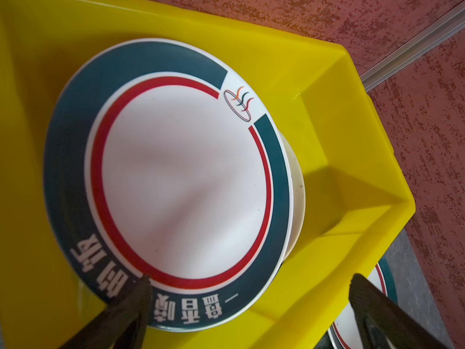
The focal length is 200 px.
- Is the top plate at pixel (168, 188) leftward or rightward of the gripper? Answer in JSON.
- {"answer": "left"}
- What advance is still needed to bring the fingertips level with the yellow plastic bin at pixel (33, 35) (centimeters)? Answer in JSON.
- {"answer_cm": 6.9}
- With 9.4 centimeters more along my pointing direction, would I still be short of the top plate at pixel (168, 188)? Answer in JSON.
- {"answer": false}
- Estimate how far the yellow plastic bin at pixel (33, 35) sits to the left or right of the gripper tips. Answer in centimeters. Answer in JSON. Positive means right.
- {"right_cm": -12.1}
